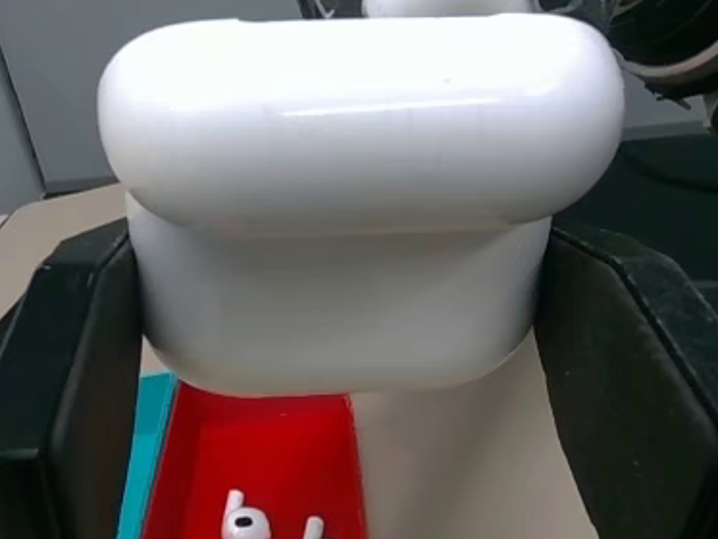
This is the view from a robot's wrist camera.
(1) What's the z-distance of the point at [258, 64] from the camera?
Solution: 7.1 centimeters
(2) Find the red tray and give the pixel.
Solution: [243, 462]
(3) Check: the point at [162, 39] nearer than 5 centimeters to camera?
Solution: nope
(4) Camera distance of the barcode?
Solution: There isn't a barcode in this view.
